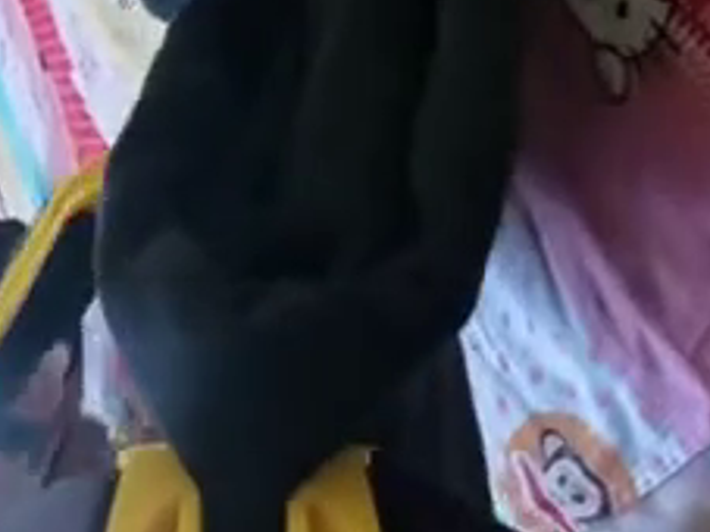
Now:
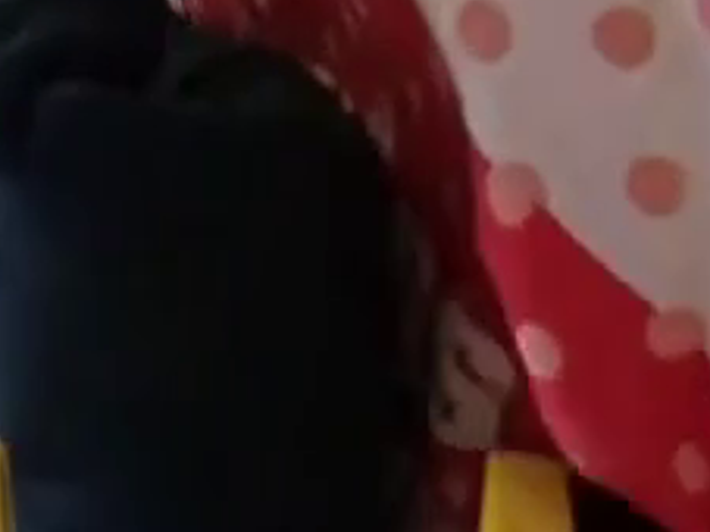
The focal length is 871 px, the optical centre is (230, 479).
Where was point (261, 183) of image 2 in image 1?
moved
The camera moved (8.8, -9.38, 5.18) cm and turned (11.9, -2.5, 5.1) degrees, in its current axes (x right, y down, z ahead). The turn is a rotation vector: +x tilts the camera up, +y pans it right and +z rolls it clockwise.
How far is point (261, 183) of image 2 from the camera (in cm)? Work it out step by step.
Match in image 1: it moved, so can't triangulate
Depth by eye ≈ 13.2 cm
